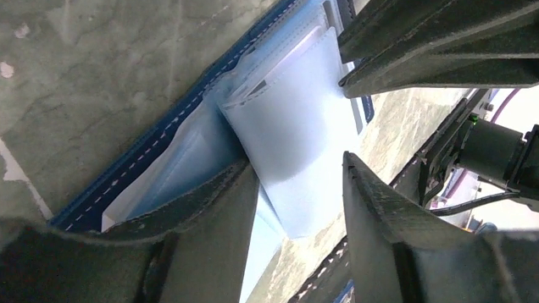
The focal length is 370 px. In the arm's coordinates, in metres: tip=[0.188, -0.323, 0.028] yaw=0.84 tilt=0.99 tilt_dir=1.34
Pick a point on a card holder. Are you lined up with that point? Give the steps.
Card holder: at (206, 88)
Where the gripper would land if it went straight down: (298, 157)
Error right in the picture ~ -0.029 m
Error up in the picture ~ 0.036 m
Picture right, in the arm's axes = (cos(yaw), sin(yaw)) = (cos(0.84), sin(0.84)) = (0.667, 0.745)
Picture up, in the arm's axes = (-sin(yaw), cos(yaw)) = (-0.745, 0.667)
Move = error right * picture right + error up * picture up = -0.029 * (0.667, 0.745) + 0.036 * (-0.745, 0.667) = (-0.046, 0.002) m
Target = tip + move = (0.188, -0.323) + (-0.046, 0.002) = (0.142, -0.321) m
Length of the move = sqrt((-0.046)**2 + 0.002**2) = 0.046 m
Lined up (within 0.02 m)? 0.046 >= 0.02, so no
